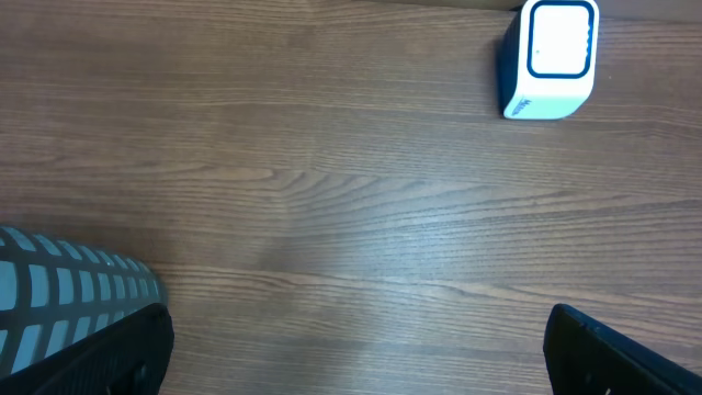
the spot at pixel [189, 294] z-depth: 16.1 in.
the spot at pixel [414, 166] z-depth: 17.5 in.
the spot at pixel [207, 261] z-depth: 16.4 in.
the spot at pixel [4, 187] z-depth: 17.0 in.
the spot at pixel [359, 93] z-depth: 18.3 in.
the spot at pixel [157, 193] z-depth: 17.0 in.
